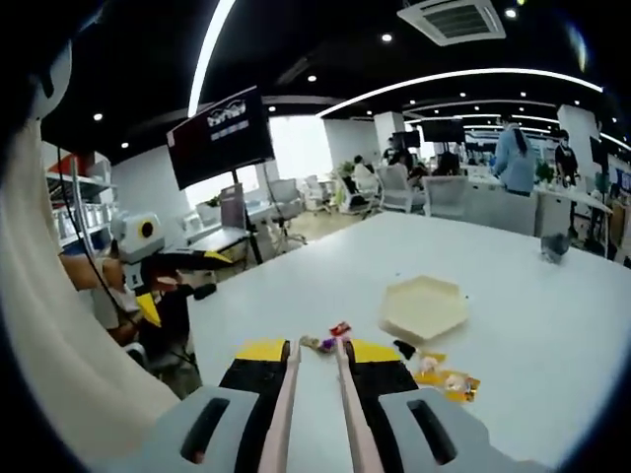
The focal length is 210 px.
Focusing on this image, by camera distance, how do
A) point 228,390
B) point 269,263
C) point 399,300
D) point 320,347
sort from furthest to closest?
1. point 269,263
2. point 399,300
3. point 320,347
4. point 228,390

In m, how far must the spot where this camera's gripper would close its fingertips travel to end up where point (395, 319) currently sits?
0.359

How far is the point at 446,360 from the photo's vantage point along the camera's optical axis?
0.973ft

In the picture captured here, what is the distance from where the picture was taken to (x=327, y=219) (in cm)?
376.8

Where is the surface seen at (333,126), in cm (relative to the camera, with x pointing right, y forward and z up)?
(38.8, 505.1, 320.3)

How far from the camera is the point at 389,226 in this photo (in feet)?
3.229

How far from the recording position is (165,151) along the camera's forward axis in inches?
129.70

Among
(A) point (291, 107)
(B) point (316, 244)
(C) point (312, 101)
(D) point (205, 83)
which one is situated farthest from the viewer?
(A) point (291, 107)

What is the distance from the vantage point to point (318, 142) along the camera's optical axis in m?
5.050

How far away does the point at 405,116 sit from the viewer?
525.3 cm

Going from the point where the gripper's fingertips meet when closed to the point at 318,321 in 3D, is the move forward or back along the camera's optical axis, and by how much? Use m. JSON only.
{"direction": "forward", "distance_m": 0.326}

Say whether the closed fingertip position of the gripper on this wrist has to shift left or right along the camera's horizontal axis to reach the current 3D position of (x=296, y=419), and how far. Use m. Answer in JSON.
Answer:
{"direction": "left", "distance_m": 0.048}

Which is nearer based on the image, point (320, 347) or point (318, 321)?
point (320, 347)

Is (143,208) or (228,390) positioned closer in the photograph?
(228,390)

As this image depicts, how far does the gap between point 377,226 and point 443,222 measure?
38.1 cm

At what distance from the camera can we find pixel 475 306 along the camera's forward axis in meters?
0.399

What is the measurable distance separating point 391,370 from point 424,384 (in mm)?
303

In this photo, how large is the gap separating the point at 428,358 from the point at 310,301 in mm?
322

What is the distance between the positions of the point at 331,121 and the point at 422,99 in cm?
265.1

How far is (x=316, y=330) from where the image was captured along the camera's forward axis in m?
0.430

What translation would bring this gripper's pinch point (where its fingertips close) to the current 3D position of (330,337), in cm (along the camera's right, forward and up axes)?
(1.2, 27.9, -14.1)

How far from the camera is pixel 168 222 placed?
12.028 ft

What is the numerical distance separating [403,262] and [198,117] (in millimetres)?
1176

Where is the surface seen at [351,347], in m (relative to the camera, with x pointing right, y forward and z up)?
(0.016, 0.095, -0.052)

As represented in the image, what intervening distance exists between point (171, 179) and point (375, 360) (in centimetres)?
494.9

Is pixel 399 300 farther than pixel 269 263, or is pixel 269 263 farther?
pixel 269 263

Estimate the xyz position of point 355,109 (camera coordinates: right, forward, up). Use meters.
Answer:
(1.033, 5.056, 3.863)
